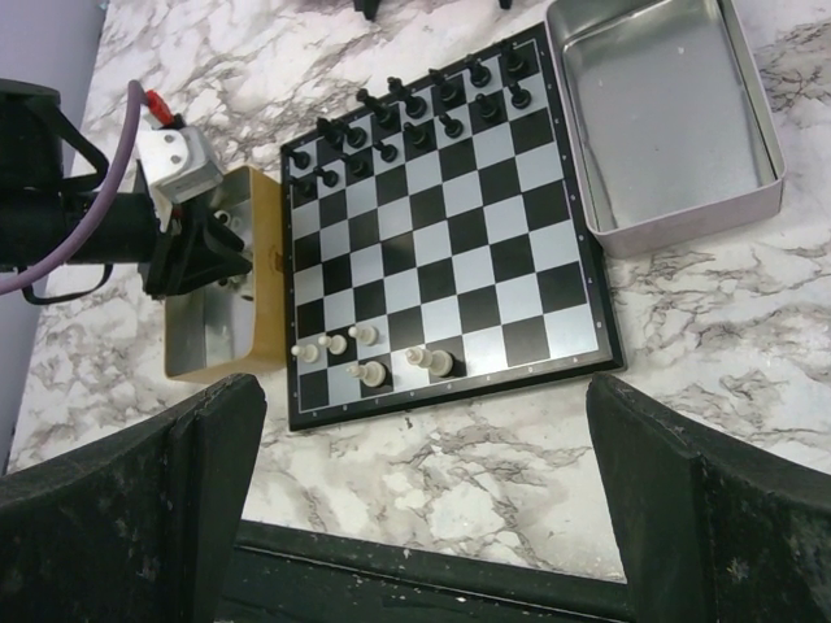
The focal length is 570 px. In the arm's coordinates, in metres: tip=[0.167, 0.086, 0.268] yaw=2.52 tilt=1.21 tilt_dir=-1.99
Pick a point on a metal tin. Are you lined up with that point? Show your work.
Metal tin: pixel (658, 78)
Spot straight below the gripper: (621, 441)
Gap right in the picture ≈ 0.053 m
Gap up in the picture ≈ 0.253 m
Picture right, in the arm's axes = (cos(yaw), sin(yaw)) = (cos(2.52), sin(2.52)) = (-0.813, 0.582)
Picture up, in the arm's axes = (-sin(yaw), cos(yaw)) = (-0.582, -0.813)
Move = gap right * picture right + gap up * picture up = 0.053 * (-0.813, 0.582) + 0.253 * (-0.582, -0.813) = (-0.190, -0.175) m
Target = tip + move = (0.167, 0.086) + (-0.190, -0.175) = (-0.023, -0.089) m
Length of the move = sqrt((-0.190)^2 + (-0.175)^2) = 0.258 m
Lined up (within 0.02 m)? 0.258 >= 0.02, so no
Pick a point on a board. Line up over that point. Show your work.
Board: pixel (444, 252)
Spot straight below the gripper: (621, 441)
Gap right in the picture ≈ -0.115 m
Gap up in the picture ≈ 0.147 m
Picture right, in the arm's axes = (cos(yaw), sin(yaw)) = (cos(2.52), sin(2.52)) = (-0.813, 0.582)
Picture up, in the arm's axes = (-sin(yaw), cos(yaw)) = (-0.582, -0.813)
Move = gap right * picture right + gap up * picture up = -0.115 * (-0.813, 0.582) + 0.147 * (-0.582, -0.813) = (0.008, -0.186) m
Target = tip + move = (0.167, 0.086) + (0.008, -0.186) = (0.175, -0.100) m
Length of the move = sqrt(0.008^2 + (-0.186)^2) = 0.186 m
Lined up to begin with (within 0.02 m)? 0.186 >= 0.02, so no
